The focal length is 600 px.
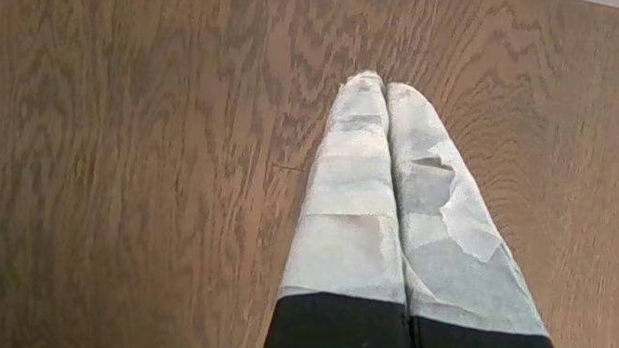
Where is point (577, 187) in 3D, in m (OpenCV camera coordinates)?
(0.261, 0.013, 0.572)

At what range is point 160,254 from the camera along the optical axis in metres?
0.58

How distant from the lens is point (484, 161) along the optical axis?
57.0cm

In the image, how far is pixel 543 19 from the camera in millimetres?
561

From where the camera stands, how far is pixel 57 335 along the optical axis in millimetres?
585

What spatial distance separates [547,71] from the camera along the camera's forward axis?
0.56 meters

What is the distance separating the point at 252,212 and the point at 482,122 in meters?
0.24

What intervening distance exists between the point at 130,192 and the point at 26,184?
10.0 centimetres

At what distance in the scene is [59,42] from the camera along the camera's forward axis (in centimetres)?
56.8

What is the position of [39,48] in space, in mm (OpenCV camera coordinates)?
(-258, -120, 568)

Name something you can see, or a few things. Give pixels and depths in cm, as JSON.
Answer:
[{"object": "floor", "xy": [7, 165], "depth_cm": 57.5}]

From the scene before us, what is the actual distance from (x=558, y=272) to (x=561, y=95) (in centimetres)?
17.2

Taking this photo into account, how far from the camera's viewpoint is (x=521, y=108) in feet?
1.86

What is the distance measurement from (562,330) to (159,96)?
45.0 centimetres

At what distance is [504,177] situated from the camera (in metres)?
0.57
